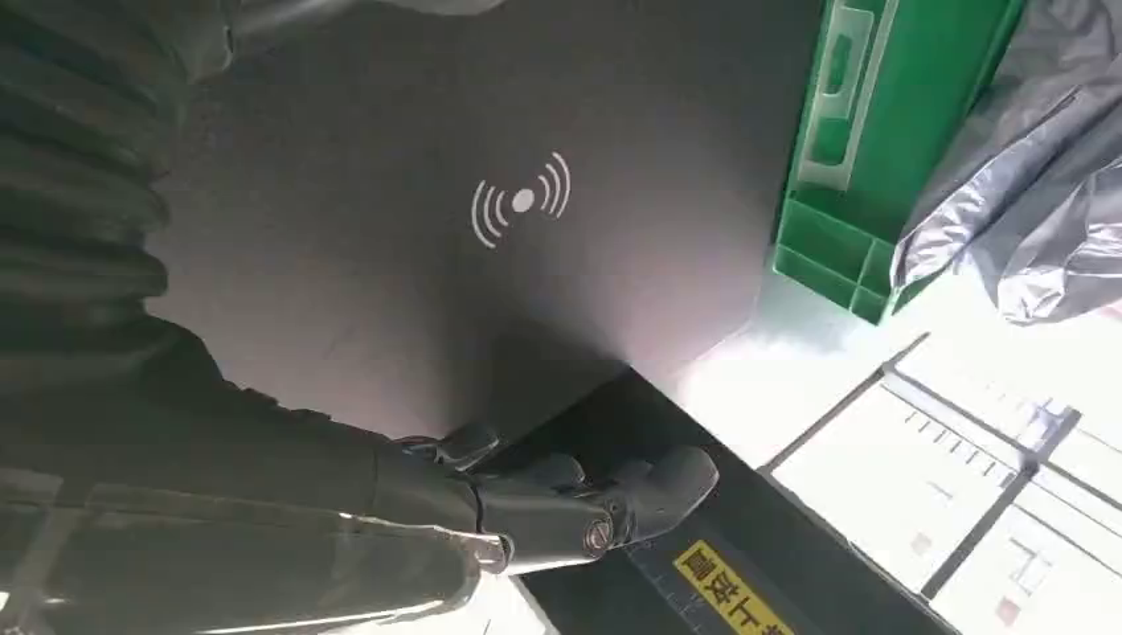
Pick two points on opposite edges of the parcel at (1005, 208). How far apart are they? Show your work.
True size ≈ 13.6 cm
Edge pixels: (1005, 50), (1005, 319)
Apparent size = 319 - 50 = 269 px
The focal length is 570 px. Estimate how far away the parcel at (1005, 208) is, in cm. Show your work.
Distance from the camera = focal length * true size / apparent size = 570 * 13.6 / 269 = 28.8 cm
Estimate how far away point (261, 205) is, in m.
0.177
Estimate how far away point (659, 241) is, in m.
0.333
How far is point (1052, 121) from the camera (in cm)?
26.4
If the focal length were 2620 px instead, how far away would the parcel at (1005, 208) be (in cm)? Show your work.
Distance from the camera = focal length * true size / apparent size = 2620 * 13.6 / 269 = 132.5 cm
